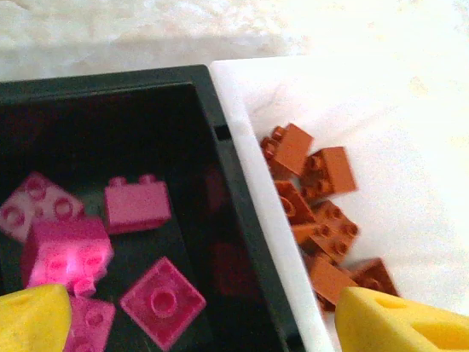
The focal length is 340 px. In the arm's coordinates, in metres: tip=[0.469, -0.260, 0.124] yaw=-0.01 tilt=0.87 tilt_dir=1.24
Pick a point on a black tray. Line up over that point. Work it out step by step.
Black tray: at (103, 84)
Going straight down, the gripper lands at: (144, 303)
Error right in the image ~ -0.033 m
Error up in the image ~ 0.082 m
Image right, in the arm's axes = (cos(yaw), sin(yaw)) = (cos(-0.01), sin(-0.01)) = (1.000, -0.010)
Image up, in the arm's axes = (-sin(yaw), cos(yaw)) = (0.010, 1.000)
Move = error right * image right + error up * image up = -0.033 * (1.000, -0.010) + 0.082 * (0.010, 1.000) = (-0.032, 0.082) m
Goal = tip + move = (0.469, -0.260) + (-0.032, 0.082) = (0.437, -0.178) m
Distance to move = sqrt((-0.032)**2 + 0.082**2) = 0.088 m
Lined up to begin with (within 0.02 m)? 0.088 >= 0.02, so no
